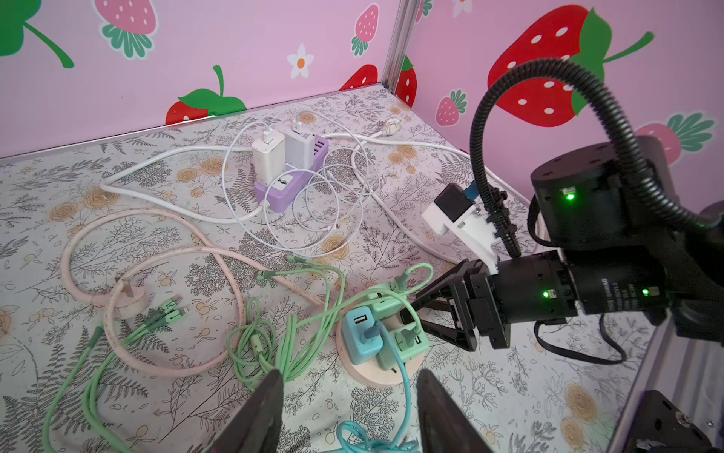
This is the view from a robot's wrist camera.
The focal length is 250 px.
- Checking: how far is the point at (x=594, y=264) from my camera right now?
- 7.0 in.
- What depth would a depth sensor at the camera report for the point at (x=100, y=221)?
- 12.8 in.
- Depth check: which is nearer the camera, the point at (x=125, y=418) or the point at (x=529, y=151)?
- The point at (x=125, y=418).
